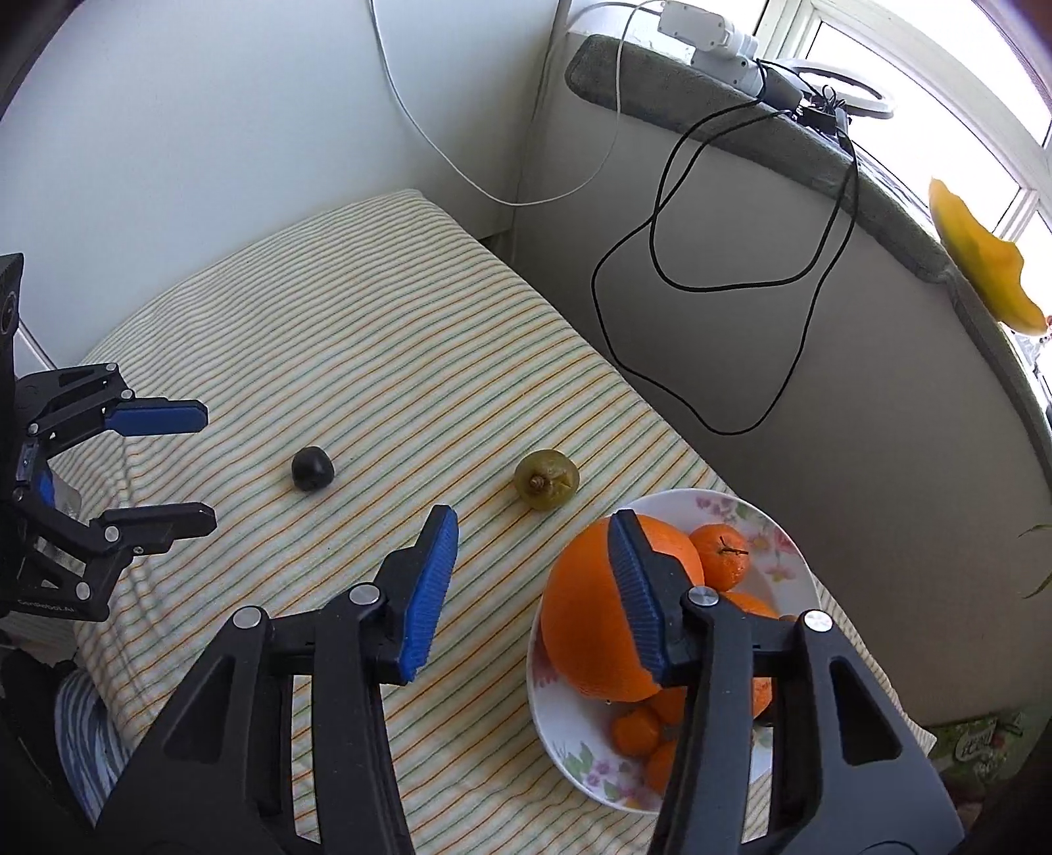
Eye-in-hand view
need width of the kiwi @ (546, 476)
31 millimeters
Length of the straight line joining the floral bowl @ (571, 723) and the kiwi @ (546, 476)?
122 millimeters
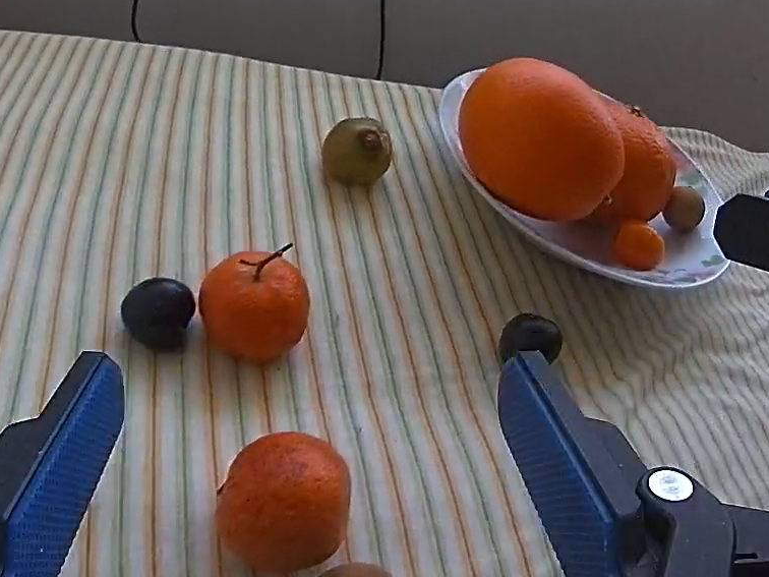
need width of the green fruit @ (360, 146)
31 millimeters
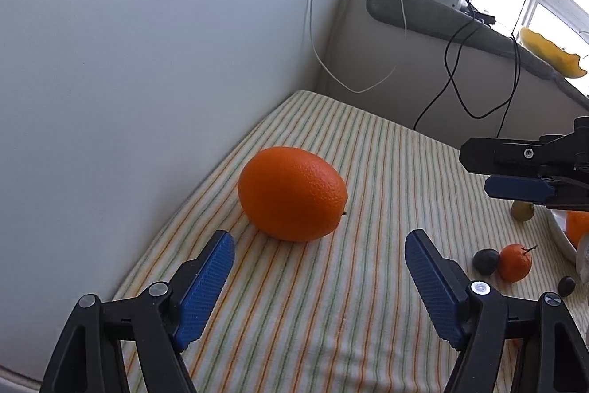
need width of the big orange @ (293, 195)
72 millimeters
